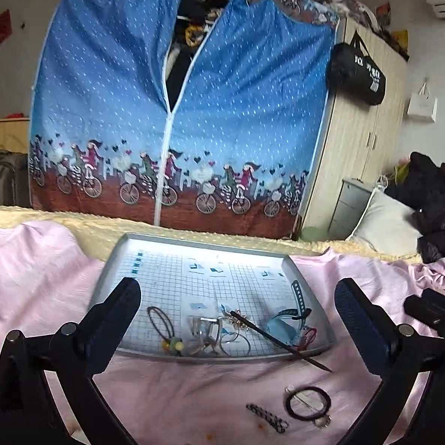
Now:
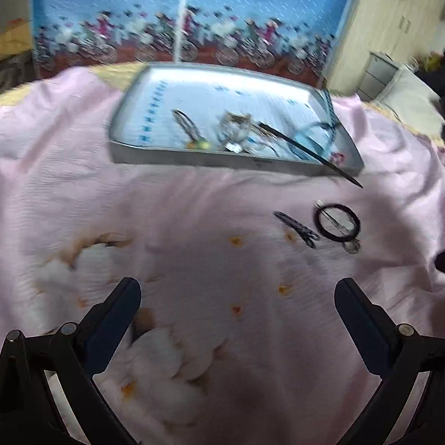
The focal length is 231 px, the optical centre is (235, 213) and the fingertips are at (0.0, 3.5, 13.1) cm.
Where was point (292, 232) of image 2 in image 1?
[263, 423]
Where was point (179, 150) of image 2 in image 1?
[154, 355]
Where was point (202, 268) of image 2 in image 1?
out of view
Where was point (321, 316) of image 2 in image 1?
out of view
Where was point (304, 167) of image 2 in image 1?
[275, 359]
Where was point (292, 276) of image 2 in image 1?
out of view
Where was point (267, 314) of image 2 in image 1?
out of view
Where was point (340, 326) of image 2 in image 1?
out of view
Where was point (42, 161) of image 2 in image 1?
[26, 330]
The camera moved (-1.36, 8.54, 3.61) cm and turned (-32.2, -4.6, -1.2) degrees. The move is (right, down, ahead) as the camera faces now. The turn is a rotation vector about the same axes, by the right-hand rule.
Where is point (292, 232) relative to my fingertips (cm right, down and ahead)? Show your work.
Match in image 1: (263, 423)
Lens distortion: too large to triangulate
Depth ≈ 23.1 cm
Right of the camera ≈ 5.9 cm
Down from the camera ≈ 2.0 cm
Offset = (right, down, depth) - fingertips = (5.9, 2.0, 23.1) - (0.0, 3.5, 13.1) = (5.9, -1.5, 10.0) cm
Is that point where the fingertips would close? no
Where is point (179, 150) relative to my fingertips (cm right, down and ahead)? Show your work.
Match in image 1: (154, 355)
Lens distortion: too large to triangulate
Depth ≈ 24.1 cm
Right of the camera ≈ -6.1 cm
Down from the camera ≈ -6.8 cm
Offset = (right, down, depth) - fingertips = (-6.1, -6.8, 24.1) - (0.0, 3.5, 13.1) = (-6.1, -10.3, 11.0) cm
Is that point where the fingertips would close? no
